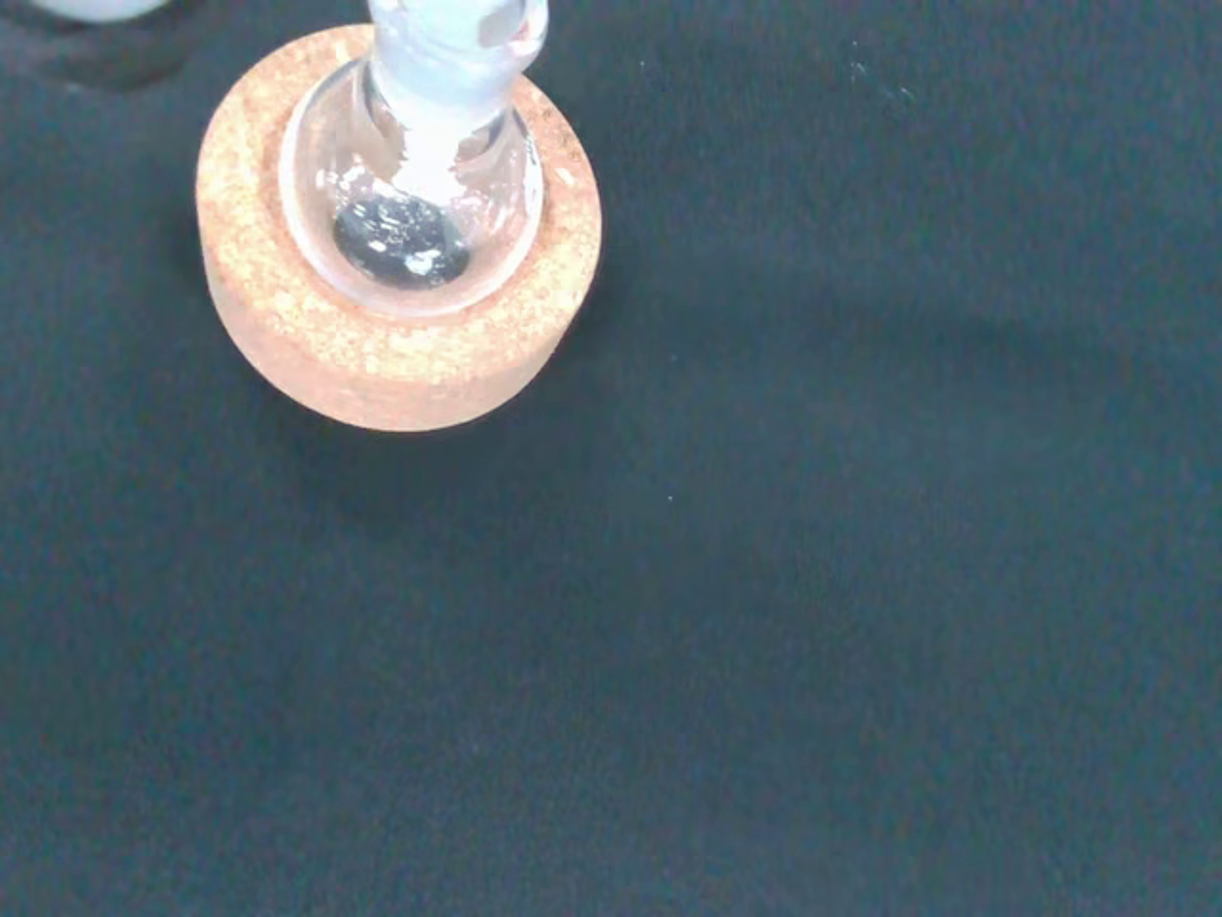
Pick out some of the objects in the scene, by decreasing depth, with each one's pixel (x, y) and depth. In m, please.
1. cork ring stand: [342, 360], 0.218 m
2. round-bottom glass flask: [411, 176], 0.213 m

